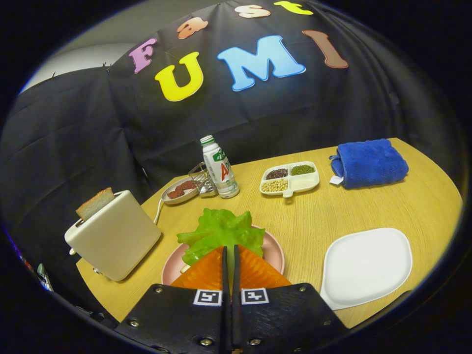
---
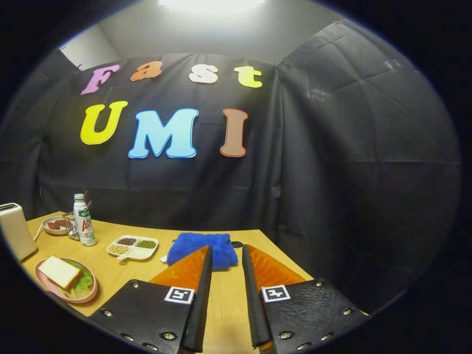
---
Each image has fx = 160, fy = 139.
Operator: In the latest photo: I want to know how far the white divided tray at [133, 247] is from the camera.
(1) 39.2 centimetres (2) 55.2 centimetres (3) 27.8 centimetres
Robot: 1
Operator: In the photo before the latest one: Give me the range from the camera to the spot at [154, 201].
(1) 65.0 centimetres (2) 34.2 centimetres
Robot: 1
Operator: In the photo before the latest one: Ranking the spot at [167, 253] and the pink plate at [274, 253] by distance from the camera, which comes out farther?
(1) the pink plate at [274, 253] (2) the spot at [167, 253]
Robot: 2
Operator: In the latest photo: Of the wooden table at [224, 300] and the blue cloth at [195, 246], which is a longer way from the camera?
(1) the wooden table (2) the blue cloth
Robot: 2
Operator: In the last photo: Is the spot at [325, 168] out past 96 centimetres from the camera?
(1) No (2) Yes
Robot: 1
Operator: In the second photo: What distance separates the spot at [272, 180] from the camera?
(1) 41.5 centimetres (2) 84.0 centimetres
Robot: 2
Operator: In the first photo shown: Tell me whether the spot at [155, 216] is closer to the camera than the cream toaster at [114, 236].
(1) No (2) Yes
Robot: 1
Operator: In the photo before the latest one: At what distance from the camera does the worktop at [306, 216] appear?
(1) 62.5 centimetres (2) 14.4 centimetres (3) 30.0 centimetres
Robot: 3
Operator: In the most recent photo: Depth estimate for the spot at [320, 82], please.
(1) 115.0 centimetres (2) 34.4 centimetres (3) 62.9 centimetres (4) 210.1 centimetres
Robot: 3
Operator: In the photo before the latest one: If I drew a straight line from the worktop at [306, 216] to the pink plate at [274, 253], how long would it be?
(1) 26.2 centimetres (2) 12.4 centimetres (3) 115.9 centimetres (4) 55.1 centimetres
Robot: 2
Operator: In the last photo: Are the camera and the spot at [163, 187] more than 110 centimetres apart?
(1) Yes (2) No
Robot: 2
